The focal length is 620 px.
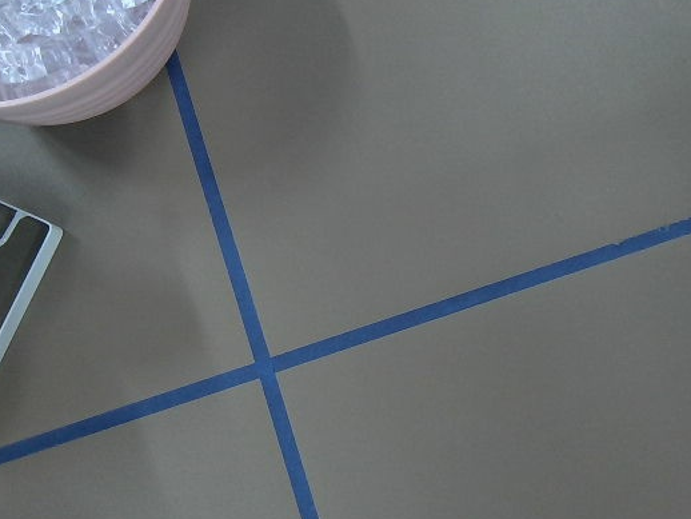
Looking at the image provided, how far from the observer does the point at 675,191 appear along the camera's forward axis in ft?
1.279

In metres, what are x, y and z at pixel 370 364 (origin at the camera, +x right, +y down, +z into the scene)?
(0.015, 0.065, 0.382)

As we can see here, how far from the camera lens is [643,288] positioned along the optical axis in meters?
0.380

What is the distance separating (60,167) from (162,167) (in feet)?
0.219

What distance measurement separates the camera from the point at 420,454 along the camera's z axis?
1.215 feet

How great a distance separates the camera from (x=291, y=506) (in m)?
0.370

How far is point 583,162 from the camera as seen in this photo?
39.7cm

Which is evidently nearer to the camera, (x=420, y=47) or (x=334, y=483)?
(x=334, y=483)

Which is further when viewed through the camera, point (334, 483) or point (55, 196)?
point (55, 196)

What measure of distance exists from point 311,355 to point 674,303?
228 millimetres

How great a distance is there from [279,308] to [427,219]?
11.0 centimetres

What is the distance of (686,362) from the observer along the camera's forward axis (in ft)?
1.214

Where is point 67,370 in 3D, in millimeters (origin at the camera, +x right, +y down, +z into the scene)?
(-173, 69, 392)

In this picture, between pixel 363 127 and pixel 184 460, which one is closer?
pixel 184 460

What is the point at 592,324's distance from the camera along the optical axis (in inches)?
14.87

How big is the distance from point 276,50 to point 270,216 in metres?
0.114

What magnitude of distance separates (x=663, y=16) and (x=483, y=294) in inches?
8.85

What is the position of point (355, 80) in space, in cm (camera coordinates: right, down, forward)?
(0.7, -11.8, 41.6)

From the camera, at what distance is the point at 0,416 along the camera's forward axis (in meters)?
0.390

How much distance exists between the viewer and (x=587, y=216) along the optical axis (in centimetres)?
39.0

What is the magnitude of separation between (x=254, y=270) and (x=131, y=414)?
116mm
